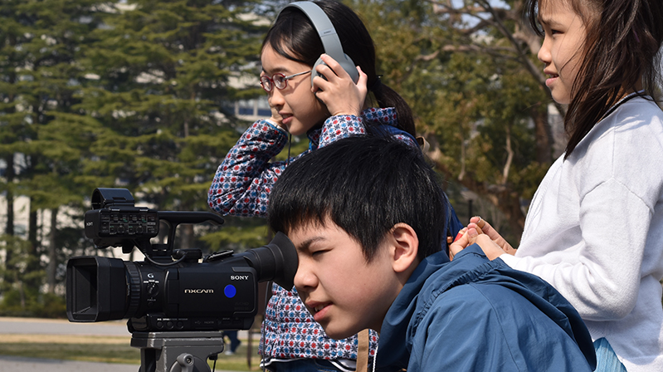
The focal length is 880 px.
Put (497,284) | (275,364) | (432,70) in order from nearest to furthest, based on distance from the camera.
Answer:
(497,284) < (275,364) < (432,70)

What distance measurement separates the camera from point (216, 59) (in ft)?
117

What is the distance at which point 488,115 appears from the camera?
17.7 m

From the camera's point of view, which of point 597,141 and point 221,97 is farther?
point 221,97

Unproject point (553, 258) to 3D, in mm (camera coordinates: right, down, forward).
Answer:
(445, 145, 1760)

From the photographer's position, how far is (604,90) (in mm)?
1770

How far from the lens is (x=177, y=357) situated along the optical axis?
1.54 m

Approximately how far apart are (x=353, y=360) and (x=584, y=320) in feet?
2.00

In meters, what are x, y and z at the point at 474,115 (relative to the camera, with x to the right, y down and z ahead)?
(2.78, -1.38, 17.18)

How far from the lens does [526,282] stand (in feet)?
4.39

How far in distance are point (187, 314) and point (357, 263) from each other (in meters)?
0.32

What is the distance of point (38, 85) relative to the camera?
39255 mm

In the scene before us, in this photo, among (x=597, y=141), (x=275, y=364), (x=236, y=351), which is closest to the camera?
(x=597, y=141)

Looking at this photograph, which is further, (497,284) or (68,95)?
(68,95)

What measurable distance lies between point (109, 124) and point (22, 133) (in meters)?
5.24

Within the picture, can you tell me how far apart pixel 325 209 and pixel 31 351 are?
619 inches

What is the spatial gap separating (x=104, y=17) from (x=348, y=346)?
38944 millimetres

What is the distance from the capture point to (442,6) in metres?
14.8

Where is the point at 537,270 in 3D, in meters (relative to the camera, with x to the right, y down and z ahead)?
(0.40, 0.16, 1.72)

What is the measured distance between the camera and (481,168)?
1666cm

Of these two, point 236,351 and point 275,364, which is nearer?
point 275,364

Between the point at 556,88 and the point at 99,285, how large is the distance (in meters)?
1.06

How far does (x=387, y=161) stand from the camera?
1.60 m
